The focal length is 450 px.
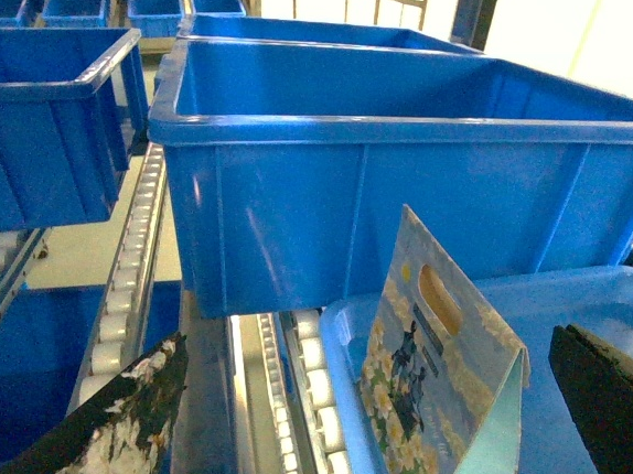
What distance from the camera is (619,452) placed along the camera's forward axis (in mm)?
79

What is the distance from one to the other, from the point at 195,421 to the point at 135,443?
0.760 ft

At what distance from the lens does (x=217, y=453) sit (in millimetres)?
271

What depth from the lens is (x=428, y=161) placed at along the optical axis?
13.02 inches

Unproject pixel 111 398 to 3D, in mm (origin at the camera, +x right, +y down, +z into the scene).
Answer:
(-35, 28, 77)

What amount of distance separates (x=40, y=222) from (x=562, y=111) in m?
0.644

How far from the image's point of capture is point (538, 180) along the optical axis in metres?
0.368

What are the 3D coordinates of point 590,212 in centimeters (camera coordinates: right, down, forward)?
(25.7, -2.3, 40.5)

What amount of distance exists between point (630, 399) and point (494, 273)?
36.2cm

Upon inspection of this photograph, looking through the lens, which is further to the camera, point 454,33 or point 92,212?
point 454,33

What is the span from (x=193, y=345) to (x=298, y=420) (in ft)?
0.337

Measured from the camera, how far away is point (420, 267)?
24.7 centimetres

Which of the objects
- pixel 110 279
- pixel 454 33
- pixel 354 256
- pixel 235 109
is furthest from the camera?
pixel 454 33

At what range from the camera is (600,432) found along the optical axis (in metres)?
0.084

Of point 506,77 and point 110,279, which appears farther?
point 506,77

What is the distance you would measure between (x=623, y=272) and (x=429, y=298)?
1.009 ft

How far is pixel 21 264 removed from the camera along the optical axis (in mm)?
524

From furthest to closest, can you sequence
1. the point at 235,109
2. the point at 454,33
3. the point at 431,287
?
the point at 454,33 → the point at 235,109 → the point at 431,287

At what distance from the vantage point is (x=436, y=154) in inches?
12.93

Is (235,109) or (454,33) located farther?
(454,33)

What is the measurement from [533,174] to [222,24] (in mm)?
681

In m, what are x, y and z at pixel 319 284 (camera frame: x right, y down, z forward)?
(0.003, 0.041, 0.376)

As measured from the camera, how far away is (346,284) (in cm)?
38.0
